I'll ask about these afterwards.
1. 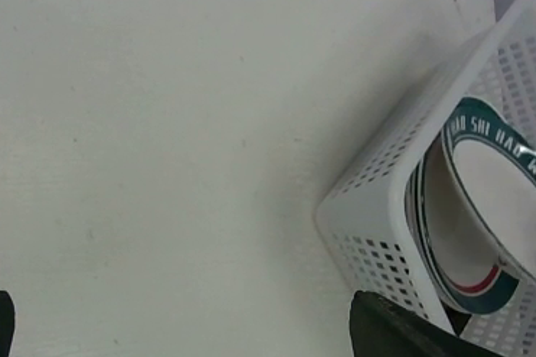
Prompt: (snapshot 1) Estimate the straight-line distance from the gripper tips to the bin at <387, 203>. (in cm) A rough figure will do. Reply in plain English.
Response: The bin at <387, 203> sits 25cm from the gripper's fingertips.

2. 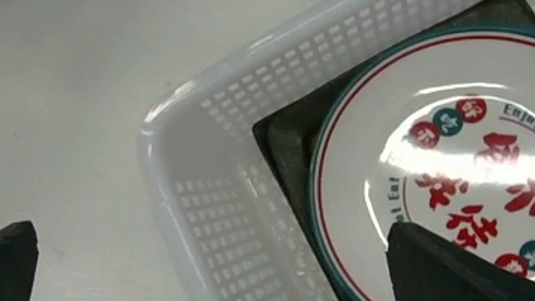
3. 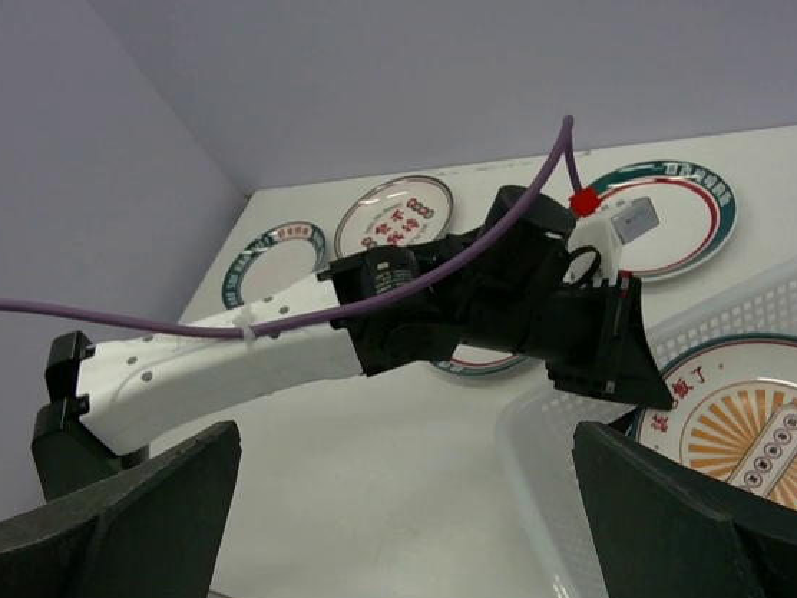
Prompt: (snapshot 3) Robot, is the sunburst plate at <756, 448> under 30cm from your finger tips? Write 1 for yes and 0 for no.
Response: 0

